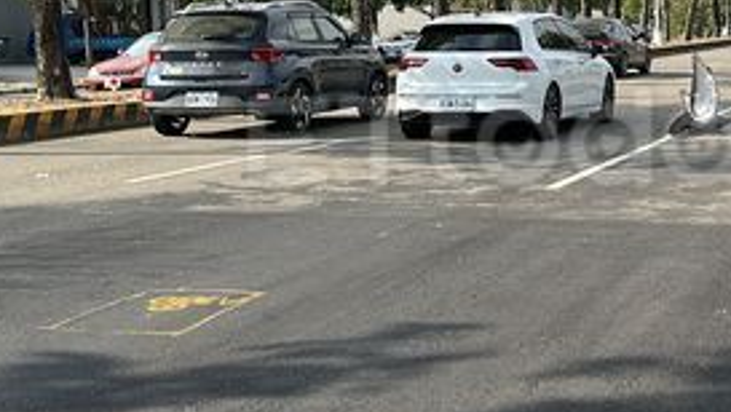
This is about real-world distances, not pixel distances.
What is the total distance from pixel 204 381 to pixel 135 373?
0.35 m

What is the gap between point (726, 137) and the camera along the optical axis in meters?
16.1

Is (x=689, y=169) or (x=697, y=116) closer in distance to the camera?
(x=689, y=169)

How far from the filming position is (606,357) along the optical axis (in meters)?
5.91

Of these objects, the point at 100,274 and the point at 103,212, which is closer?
the point at 100,274

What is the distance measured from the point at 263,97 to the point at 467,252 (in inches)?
359

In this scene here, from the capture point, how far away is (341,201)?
36.1ft

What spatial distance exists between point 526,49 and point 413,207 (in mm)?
5859

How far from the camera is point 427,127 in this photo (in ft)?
55.1

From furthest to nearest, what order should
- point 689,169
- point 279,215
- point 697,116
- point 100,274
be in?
point 697,116 → point 689,169 → point 279,215 → point 100,274

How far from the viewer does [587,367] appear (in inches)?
226

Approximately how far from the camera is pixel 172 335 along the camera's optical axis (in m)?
6.48

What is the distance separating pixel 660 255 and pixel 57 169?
24.9 feet

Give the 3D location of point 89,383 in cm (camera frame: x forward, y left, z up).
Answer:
(570, 112, -73)

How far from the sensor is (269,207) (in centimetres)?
1077

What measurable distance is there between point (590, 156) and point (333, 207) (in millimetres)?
4537

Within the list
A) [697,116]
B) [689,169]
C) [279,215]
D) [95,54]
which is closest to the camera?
[279,215]

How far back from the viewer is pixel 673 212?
10189mm

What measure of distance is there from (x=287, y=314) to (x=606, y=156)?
805 cm

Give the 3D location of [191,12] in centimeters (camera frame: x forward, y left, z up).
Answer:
(1816, 230, 260)

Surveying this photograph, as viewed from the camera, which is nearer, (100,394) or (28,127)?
(100,394)

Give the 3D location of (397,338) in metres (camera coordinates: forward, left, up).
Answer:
(6.33, -0.15, -0.62)

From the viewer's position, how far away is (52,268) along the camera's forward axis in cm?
828
